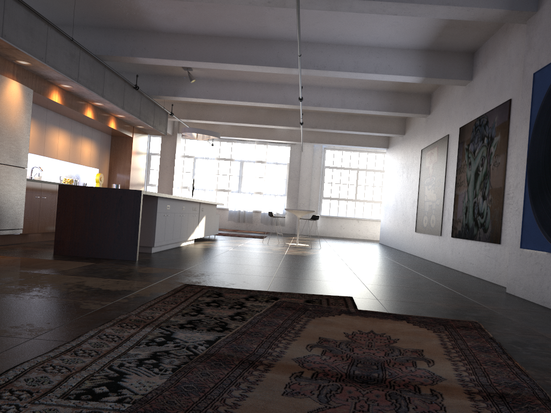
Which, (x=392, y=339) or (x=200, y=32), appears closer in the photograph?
(x=392, y=339)

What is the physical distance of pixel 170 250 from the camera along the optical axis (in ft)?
27.6

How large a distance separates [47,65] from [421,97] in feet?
26.7

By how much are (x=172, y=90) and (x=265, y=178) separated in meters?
8.75

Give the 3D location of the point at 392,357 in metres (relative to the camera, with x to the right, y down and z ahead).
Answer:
(0.54, 0.78, 2.63)

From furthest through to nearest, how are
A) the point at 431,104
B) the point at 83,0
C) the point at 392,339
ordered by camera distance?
the point at 431,104 > the point at 83,0 > the point at 392,339

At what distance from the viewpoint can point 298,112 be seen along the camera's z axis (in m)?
14.5

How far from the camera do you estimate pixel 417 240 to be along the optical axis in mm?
11910

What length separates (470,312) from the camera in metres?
4.38

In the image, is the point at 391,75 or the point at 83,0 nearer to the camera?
the point at 83,0

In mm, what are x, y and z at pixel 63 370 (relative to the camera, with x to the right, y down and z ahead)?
(-1001, 663, 2052)

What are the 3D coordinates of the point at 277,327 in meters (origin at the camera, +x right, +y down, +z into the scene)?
(-0.12, 0.73, 3.15)

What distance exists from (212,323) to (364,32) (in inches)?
256

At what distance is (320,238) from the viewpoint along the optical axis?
17.8m

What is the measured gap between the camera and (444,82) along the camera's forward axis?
29.2ft

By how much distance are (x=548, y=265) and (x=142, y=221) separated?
5.73 meters

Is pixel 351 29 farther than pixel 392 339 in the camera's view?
Yes

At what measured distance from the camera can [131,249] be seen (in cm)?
646

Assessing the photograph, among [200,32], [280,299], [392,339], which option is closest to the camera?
[392,339]

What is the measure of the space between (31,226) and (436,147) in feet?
27.0

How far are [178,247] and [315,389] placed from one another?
24.4 feet

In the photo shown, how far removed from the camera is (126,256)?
6.46 metres

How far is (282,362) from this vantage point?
2.36 m
